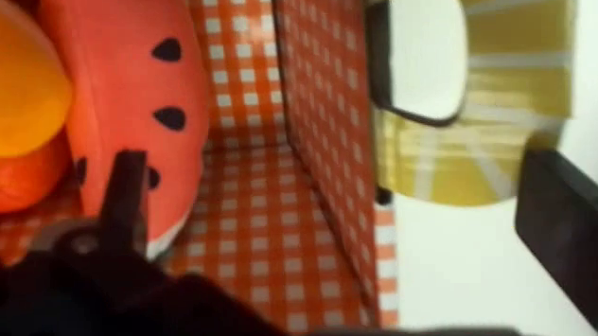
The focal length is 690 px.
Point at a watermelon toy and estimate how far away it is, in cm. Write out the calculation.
Position in the image: (127, 54)
Edges: (62, 58), (194, 26)
Size in pixels = √((194 - 62)² + (58 - 26)²) = 136 px
True size ≈ 4.2 cm
Distance from the camera = focal length × true size / size in pixels = 690 × 4.2 / 136 = 21.3 cm
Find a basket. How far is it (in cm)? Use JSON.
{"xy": [316, 25], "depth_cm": 19.5}
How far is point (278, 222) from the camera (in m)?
0.227
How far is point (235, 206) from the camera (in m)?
0.241
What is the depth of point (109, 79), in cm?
20.8
